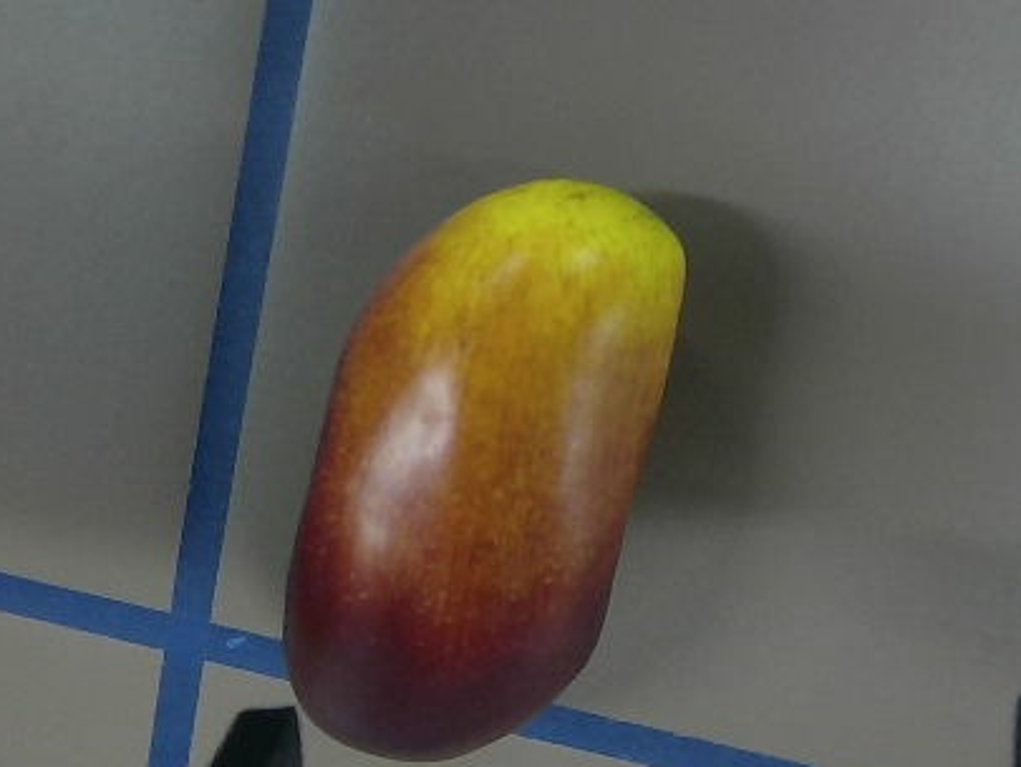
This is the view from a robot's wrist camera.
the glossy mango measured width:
5.8 cm
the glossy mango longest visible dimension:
11.2 cm
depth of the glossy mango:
20.1 cm
